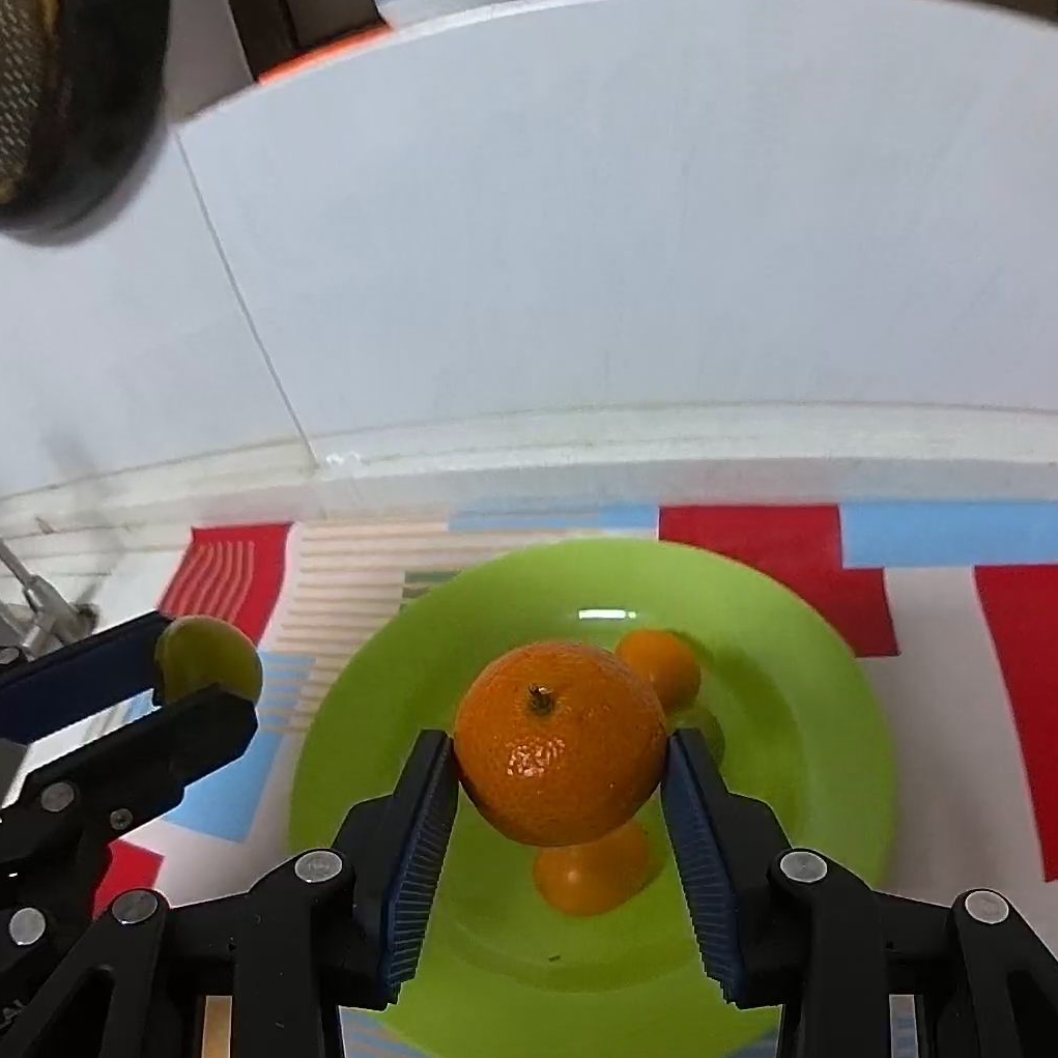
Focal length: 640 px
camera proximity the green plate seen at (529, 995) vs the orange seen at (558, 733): The orange
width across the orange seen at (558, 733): 1.5 inches
